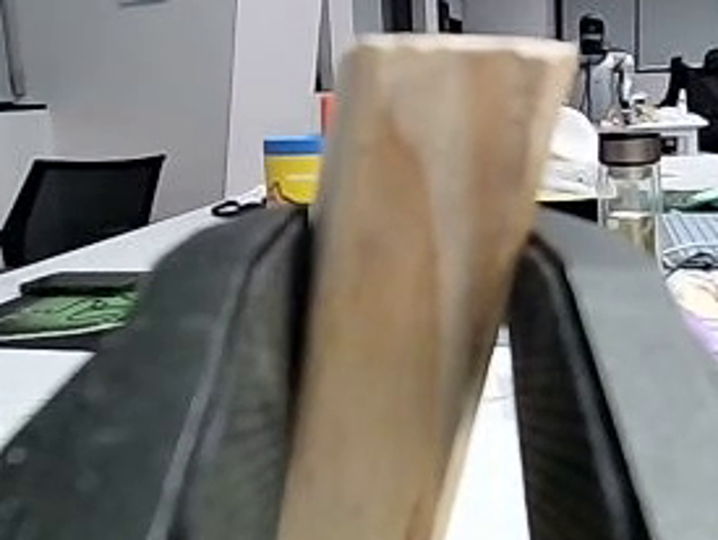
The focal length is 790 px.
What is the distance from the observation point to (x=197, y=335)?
2.73 inches

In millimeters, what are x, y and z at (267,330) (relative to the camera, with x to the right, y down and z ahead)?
(-9, 6, 79)

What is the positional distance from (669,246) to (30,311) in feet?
2.62

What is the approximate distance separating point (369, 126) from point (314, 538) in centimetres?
4.9

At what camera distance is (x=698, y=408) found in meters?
0.06

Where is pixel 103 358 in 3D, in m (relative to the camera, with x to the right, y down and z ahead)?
(-0.022, 0.007, 0.069)

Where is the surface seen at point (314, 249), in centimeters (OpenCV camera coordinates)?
(-0.5, -0.2, 9.0)

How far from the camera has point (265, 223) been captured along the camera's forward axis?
8.7 cm

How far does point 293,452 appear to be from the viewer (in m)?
0.09

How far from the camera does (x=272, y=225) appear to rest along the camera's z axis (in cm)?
8.6

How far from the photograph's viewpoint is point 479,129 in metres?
0.08

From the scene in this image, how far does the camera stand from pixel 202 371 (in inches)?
2.61

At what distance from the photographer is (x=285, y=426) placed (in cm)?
8.8

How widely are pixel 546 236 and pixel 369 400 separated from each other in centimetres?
2.7

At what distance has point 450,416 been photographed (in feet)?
0.30
